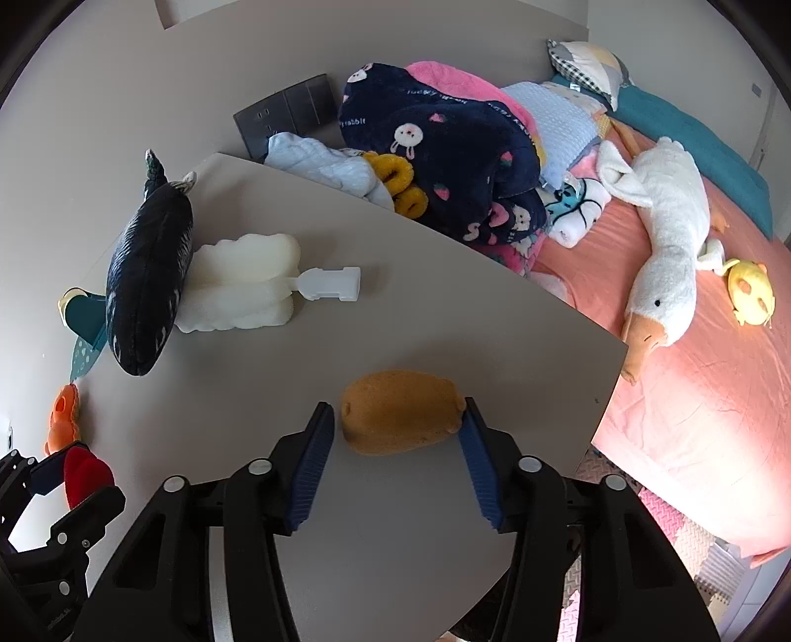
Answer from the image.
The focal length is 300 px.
Imagine someone sliding the plush fish at x=149, y=263 over to the brown potato-shaped toy at x=391, y=411. Right or left, in the image?
1. right
2. left
1. right
which direction does the plush fish at x=149, y=263 need to be dragged to reach the yellow plush at x=394, y=170, right or left?
1. left
2. right
2. right
camera-relative depth of the brown potato-shaped toy at x=391, y=411 versus the yellow plush at x=394, y=170: farther or closer?
1. farther
2. closer
2. closer
would the yellow plush at x=394, y=170 travel farther from the camera or closer to it on its way to the plush fish at x=149, y=263?
1. closer
2. farther
1. closer
The brown potato-shaped toy at x=391, y=411 remains still. In the picture, must the yellow plush at x=394, y=170 travel down or up to get to it?
1. up
2. down
2. down
